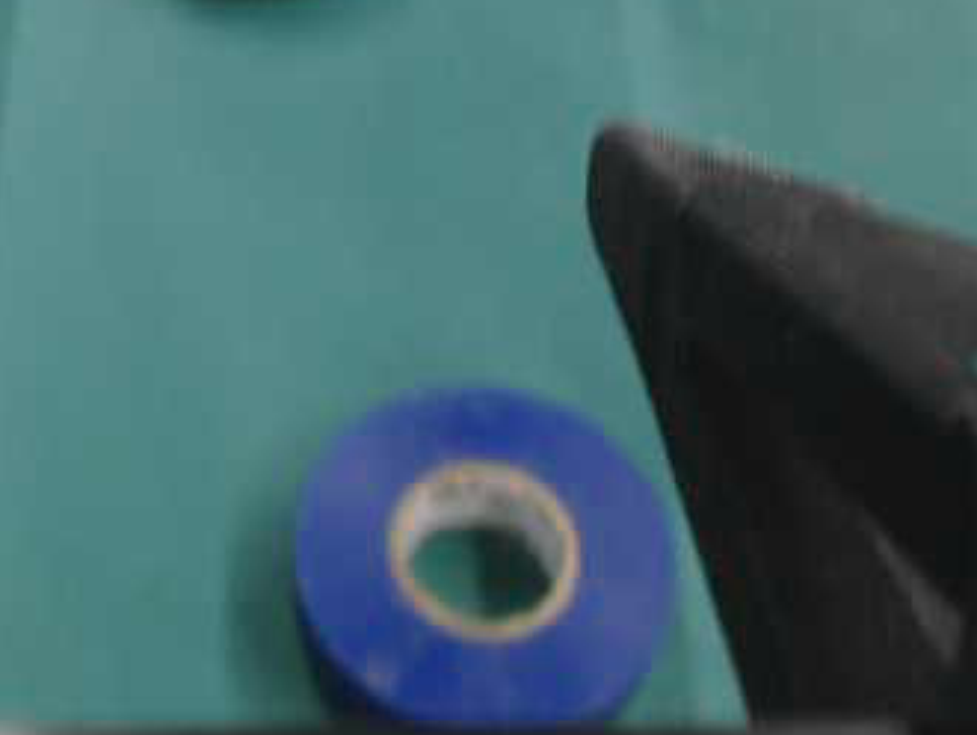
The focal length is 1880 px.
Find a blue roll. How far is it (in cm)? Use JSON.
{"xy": [439, 460], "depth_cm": 38.6}
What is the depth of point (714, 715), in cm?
37.0
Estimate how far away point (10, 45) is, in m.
0.477
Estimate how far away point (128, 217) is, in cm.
44.3
